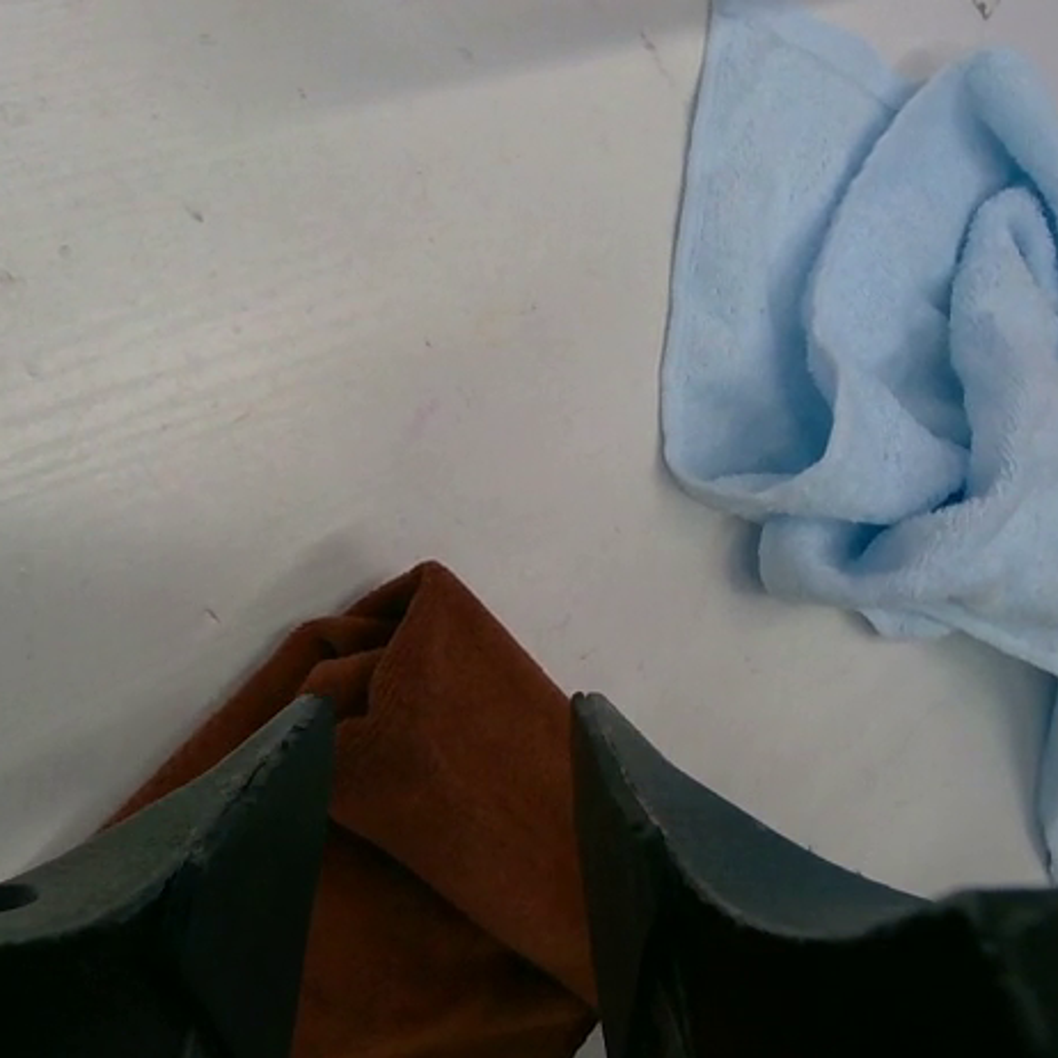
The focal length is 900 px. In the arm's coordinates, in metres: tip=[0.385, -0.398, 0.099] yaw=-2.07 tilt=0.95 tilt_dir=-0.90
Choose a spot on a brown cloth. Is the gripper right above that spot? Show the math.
Brown cloth: at (449, 983)
Spot straight below the gripper: (321, 661)
Gap right in the picture ≈ 0.034 m
Gap up in the picture ≈ -0.083 m
Picture right, in the arm's axes = (cos(yaw), sin(yaw)) = (cos(-2.07), sin(-2.07)) = (-0.479, -0.878)
Picture up, in the arm's axes = (-sin(yaw), cos(yaw)) = (0.878, -0.479)
Move = gap right × picture right + gap up × picture up = 0.034 × (-0.479, -0.878) + (-0.083) × (0.878, -0.479) = (-0.089, 0.010) m
Target = tip + move = (0.385, -0.398) + (-0.089, 0.010) = (0.296, -0.388) m
Length of the move = √((-0.089)² + 0.010²) = 0.090 m
Lined up (within 0.02 m)? 0.090 ≥ 0.02, so no
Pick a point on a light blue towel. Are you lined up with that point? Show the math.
Light blue towel: at (924, 376)
Spot straight below the gripper: (321, 661)
Gap right in the picture ≈ 0.222 m
Gap up in the picture ≈ 0.090 m
Picture right, in the arm's axes = (cos(yaw), sin(yaw)) = (cos(-2.07), sin(-2.07)) = (-0.479, -0.878)
Picture up, in the arm's axes = (-sin(yaw), cos(yaw)) = (0.878, -0.479)
Move = gap right × picture right + gap up × picture up = 0.222 × (-0.479, -0.878) + 0.090 × (0.878, -0.479) = (-0.027, -0.238) m
Target = tip + move = (0.385, -0.398) + (-0.027, -0.238) = (0.358, -0.636) m
Length of the move = √((-0.027)² + (-0.238)²) = 0.240 m
Lined up (within 0.02 m)? 0.240 ≥ 0.02, so no
